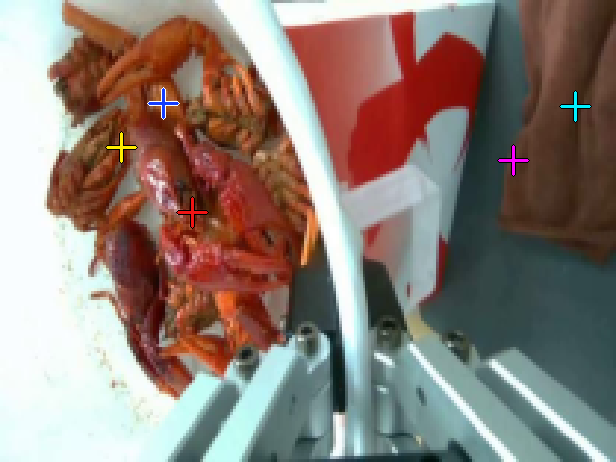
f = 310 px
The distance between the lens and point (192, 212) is 14.3 centimeters.
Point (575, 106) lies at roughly 28.2 centimeters from the camera.
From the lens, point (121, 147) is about 16.0 centimeters away.
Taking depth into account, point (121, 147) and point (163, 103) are 3.2 centimeters apart.
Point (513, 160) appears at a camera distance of 34.9 centimeters.
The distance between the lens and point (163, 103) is 14.8 centimeters.
